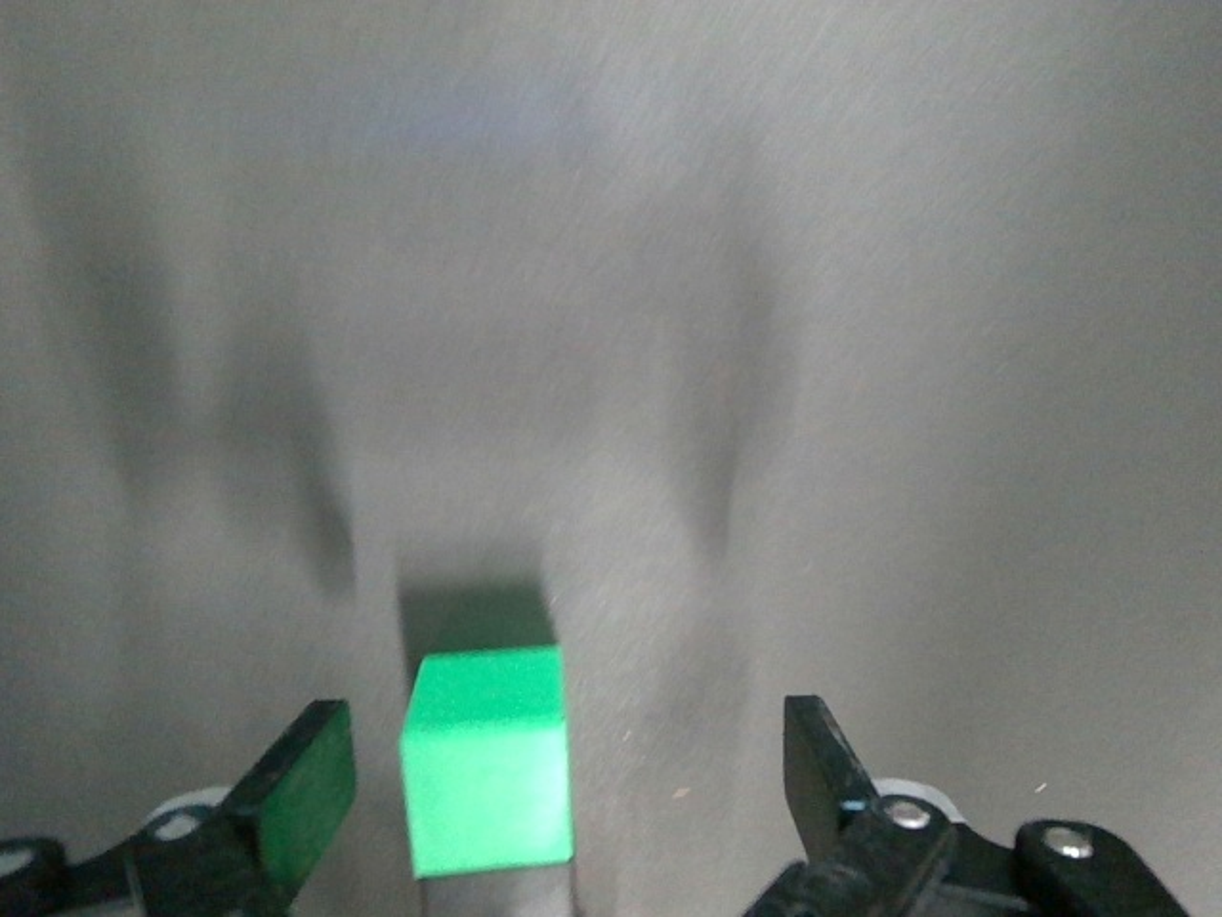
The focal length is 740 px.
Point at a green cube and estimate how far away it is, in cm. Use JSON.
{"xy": [487, 784], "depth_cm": 15.9}
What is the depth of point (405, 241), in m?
0.159
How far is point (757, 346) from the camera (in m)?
0.175
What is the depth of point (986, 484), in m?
0.191
